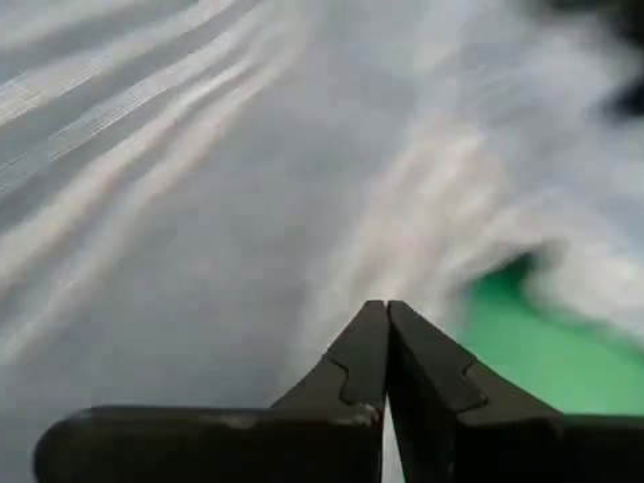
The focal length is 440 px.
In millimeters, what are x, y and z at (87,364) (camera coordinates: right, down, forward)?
(-70, 37, 130)

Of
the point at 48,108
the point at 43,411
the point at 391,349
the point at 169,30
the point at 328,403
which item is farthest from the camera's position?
the point at 169,30

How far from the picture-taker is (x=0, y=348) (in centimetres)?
12.7

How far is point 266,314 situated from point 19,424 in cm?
7.6

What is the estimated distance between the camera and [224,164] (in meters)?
0.18

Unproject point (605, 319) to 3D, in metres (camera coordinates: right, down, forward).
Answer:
(0.131, 0.036, 0.196)

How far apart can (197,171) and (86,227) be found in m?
0.05

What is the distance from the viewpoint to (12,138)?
6.40 inches

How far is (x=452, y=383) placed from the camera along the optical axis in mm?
64

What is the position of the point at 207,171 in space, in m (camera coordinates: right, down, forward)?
(-0.047, -0.029, 0.180)

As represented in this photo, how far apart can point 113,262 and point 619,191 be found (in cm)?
27.0

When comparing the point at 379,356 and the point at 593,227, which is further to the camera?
the point at 593,227

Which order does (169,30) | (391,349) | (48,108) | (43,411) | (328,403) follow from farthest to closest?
(169,30), (48,108), (43,411), (391,349), (328,403)

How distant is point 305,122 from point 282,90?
2.2cm

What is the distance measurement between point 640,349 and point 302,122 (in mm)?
188

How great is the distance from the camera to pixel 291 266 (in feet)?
0.55

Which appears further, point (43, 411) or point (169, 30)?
point (169, 30)

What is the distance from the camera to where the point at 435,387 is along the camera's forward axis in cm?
6.4

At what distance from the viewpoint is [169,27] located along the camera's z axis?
0.712ft

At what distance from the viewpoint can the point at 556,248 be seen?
0.21 meters

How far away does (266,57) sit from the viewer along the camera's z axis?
225 millimetres

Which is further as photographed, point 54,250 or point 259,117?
point 259,117

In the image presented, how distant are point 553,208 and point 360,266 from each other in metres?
0.12
